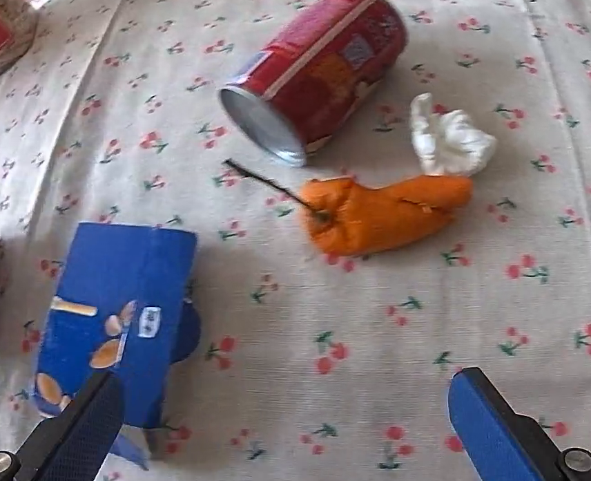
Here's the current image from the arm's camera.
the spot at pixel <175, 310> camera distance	0.17 metres
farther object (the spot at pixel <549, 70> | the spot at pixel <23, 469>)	the spot at pixel <549, 70>
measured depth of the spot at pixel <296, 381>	0.16 metres
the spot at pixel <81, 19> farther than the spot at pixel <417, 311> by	0.13 metres
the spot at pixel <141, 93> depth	0.25 metres
